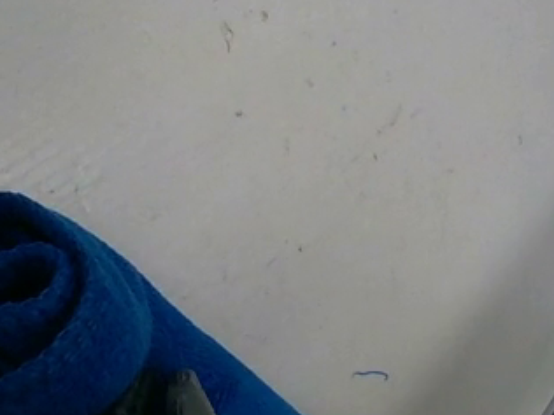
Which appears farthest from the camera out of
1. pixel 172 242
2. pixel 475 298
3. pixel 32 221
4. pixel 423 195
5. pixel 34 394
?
pixel 475 298

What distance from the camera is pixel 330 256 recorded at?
0.223 meters

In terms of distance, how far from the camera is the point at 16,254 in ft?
0.376

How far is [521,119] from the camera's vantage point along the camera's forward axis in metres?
0.319

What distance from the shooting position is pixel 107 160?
0.506 ft

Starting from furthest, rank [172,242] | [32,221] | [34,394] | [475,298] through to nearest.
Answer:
[475,298], [172,242], [32,221], [34,394]

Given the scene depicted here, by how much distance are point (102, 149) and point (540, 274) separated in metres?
0.273

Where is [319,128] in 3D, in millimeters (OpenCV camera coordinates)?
(12, -23, 212)

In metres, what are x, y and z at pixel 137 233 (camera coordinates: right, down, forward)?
(-0.034, 0.006, 0.162)

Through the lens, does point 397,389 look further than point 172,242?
Yes

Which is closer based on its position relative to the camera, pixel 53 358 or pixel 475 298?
pixel 53 358

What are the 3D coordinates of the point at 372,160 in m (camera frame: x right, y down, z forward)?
(0.031, -0.015, 0.235)

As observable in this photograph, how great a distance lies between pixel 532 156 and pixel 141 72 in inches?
9.03

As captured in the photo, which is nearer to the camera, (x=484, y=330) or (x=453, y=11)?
(x=453, y=11)

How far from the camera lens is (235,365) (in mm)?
173

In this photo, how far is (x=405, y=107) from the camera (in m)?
0.247

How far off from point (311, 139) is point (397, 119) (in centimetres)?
4.6

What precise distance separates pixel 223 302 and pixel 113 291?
0.243ft

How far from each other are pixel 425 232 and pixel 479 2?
3.57 inches

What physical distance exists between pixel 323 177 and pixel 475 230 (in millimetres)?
110

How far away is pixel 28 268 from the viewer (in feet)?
0.378

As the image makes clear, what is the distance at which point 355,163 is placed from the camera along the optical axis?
0.228 metres

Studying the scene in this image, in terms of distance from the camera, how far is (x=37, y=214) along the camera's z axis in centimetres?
12.2
